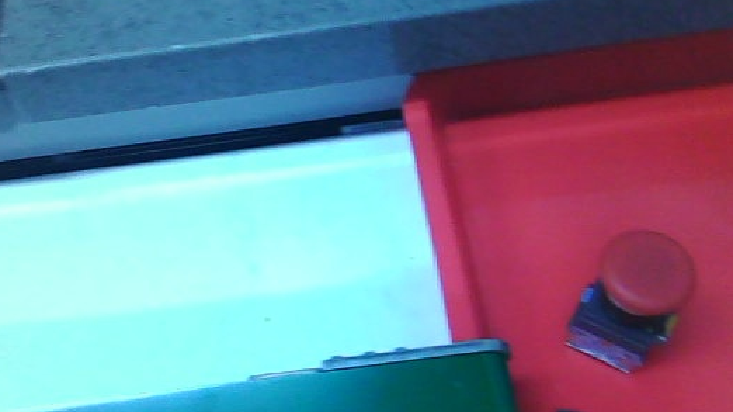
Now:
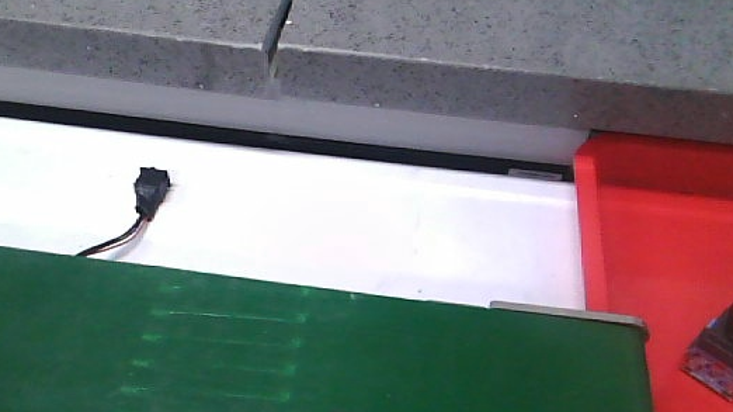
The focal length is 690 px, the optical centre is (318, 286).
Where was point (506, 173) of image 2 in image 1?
[339, 133]
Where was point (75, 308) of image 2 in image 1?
out of view
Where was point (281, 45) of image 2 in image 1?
[0, 73]
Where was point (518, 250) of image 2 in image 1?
[364, 236]
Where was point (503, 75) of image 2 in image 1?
[280, 42]
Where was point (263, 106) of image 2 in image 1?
[27, 133]
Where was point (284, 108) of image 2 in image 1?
[52, 130]
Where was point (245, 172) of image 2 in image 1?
[35, 215]
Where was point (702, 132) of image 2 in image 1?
[539, 45]
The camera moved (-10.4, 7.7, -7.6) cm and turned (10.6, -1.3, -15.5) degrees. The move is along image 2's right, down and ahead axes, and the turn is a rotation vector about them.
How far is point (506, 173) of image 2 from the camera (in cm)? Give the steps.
In image 1: (339, 133)
Lens distortion: small
With the camera's turn undone = (339, 133) rotated by (-10.6, 1.3, 15.5) degrees = (376, 274)
Parallax in x = 376 - 506 = -130 px
Pixels from centre = 376 - 318 = 58 px
Depth = (focal length * move right - pixels from centre * move ahead) / parallax = (690 * (-10.4) - 58 * (-7.6)) / (-130) = (-7176 - (-440.8)) / (-130) = -6735.2 / (-130) = 51.8 cm
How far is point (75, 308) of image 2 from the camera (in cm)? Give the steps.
In image 1: out of view, so can't triangulate
Depth ~ 35.6 cm
